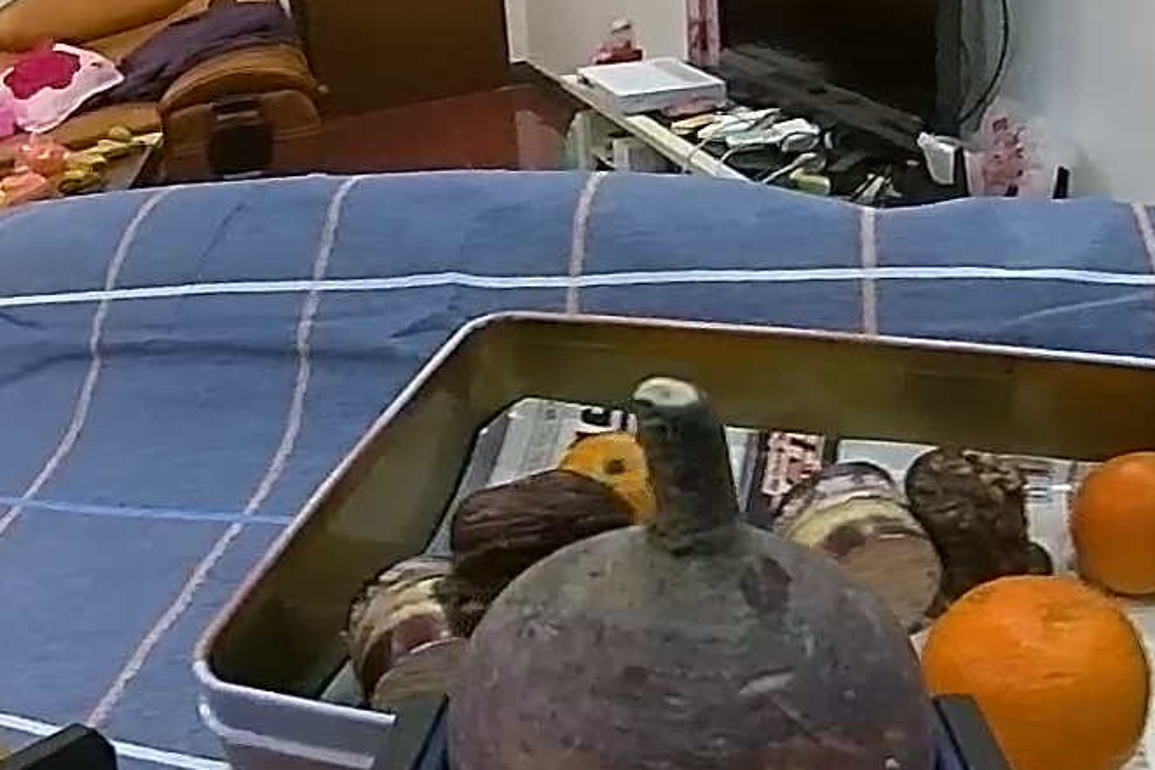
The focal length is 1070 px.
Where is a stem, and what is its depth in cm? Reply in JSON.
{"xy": [684, 442], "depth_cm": 9.6}
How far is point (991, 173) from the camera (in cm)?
142.0
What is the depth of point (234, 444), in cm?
32.3
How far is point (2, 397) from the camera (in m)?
0.35
